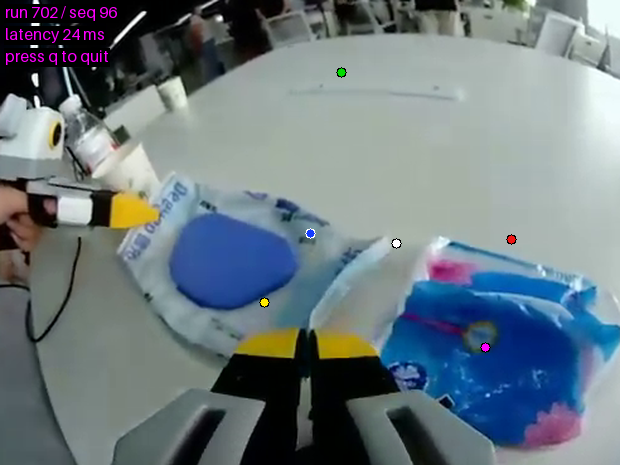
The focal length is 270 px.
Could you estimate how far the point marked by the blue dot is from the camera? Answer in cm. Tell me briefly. Roughly 18.4 centimeters from the viewpoint.
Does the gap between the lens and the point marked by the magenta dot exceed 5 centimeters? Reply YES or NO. YES.
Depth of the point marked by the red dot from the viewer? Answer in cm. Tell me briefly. Around 14.9 centimeters.
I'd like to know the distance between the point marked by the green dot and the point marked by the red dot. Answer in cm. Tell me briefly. The distance is about 45.4 centimeters.
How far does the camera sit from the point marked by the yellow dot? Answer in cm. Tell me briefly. About 15.6 centimeters.
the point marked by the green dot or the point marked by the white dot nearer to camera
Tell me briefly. The point marked by the white dot is closer to the camera.
